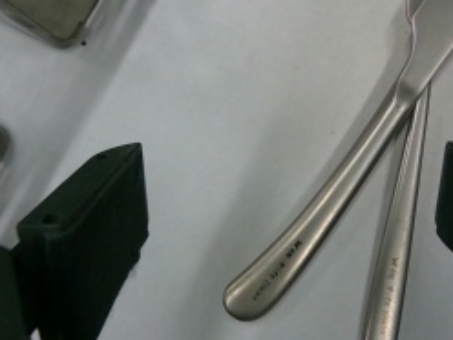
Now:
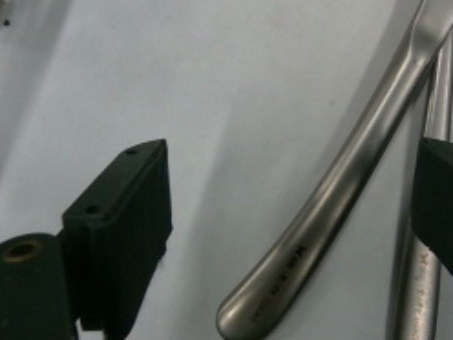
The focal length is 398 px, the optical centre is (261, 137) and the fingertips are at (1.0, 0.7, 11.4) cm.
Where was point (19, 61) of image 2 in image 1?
[89, 73]
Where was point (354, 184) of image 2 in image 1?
[344, 196]
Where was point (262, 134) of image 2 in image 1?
[275, 151]
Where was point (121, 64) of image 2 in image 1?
[170, 85]
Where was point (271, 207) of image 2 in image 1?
[277, 208]
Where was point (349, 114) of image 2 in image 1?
[344, 142]
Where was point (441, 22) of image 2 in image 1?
[419, 81]
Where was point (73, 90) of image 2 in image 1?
[129, 101]
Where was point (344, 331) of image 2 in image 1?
[327, 316]
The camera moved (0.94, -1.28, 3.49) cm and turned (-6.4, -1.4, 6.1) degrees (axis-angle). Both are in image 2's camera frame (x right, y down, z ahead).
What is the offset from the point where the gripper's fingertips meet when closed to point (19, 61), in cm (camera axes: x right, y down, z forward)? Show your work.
Same point in image 1: (89, 73)
Lens distortion: small
With the camera's turn undone = (89, 73) rotated by (6.4, 1.4, -6.1) degrees = (89, 46)
Disparity in x = 89 - 19 = 70 px
Pixels from centre = 89 - 261 = -172 px
Depth = (focal length * move right - pixels from centre * move ahead) / disparity = (398 * 0.94 - (-172) * 3.49) / 70 = (374.12 - (-600.28)) / 70 = 974.4 / 70 = 13.9 cm
Right of the camera = (x - centre x) * depth / focal length = (19 - 261) * 13.9 / 398 = -8.5 cm
Down from the camera = (y - centre y) * depth / focal length = (61 - 137) * 13.9 / 398 = -2.7 cm
From the fingertips = (right, down, depth) - fingertips = (-8.5, -2.7, 13.9) - (1.0, 0.7, 11.4) = (-9.5, -3.4, 2.5) cm
Would closing now pinch that exact spot? no
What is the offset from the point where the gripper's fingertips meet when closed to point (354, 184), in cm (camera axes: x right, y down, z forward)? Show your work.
Same point in image 1: (344, 196)
Lens distortion: small
With the camera's turn undone = (344, 196) rotated by (6.4, 1.4, -6.1) degrees = (357, 142)
Disparity in y = 142 - 184 = -42 px
Pixels from centre = 142 - 137 = 5 px
Depth = (focal length * move down - pixels from centre * move ahead) / disparity = (398 * (-1.28) - 5 * 3.49) / (-42) = (-509.44 - 17.45) / (-42) = -526.89 / (-42) = 12.5 cm
Right of the camera = (x - centre x) * depth / focal length = (354 - 261) * 12.5 / 398 = 2.9 cm
Down from the camera = (y - centre y) * depth / focal length = (184 - 137) * 12.5 / 398 = 1.5 cm
From the fingertips = (right, down, depth) - fingertips = (2.9, 1.5, 12.5) - (1.0, 0.7, 11.4) = (1.9, 0.8, 1.1) cm
Would closing now pinch that exact spot? maybe
